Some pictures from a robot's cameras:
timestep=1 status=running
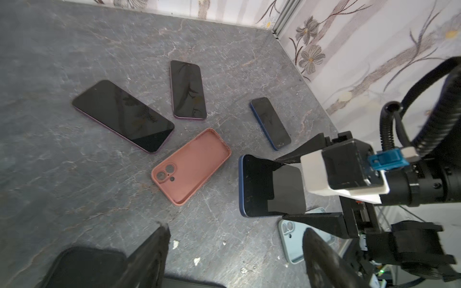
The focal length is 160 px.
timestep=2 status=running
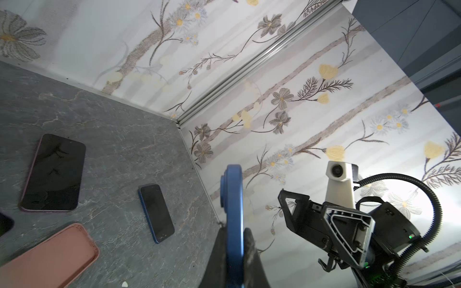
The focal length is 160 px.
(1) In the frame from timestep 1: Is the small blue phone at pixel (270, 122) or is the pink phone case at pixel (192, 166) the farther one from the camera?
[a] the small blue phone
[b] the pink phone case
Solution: [a] the small blue phone
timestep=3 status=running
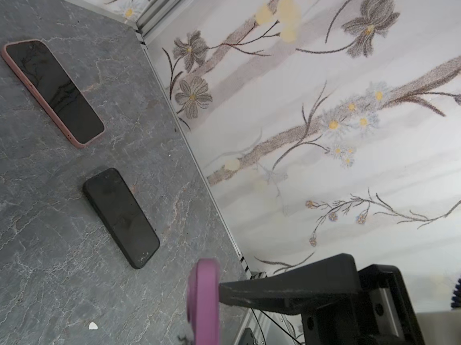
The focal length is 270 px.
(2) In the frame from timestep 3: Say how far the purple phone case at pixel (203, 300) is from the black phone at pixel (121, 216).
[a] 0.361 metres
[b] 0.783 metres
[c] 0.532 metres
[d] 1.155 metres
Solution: [a] 0.361 metres
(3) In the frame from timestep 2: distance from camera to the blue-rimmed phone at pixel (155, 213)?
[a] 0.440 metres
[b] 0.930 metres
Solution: [a] 0.440 metres
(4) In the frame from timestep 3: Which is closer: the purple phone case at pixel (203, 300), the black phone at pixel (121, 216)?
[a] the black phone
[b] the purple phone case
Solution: [b] the purple phone case
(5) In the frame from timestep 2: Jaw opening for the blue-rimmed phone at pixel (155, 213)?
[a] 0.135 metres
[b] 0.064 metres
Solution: [b] 0.064 metres
